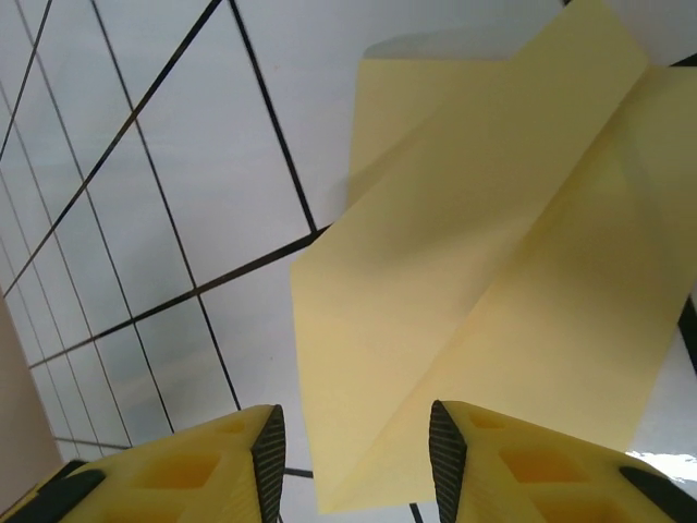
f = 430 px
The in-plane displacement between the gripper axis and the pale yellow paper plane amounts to 3.4 cm to the right and 1.5 cm up.
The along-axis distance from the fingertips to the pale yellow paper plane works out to 3.6 cm.
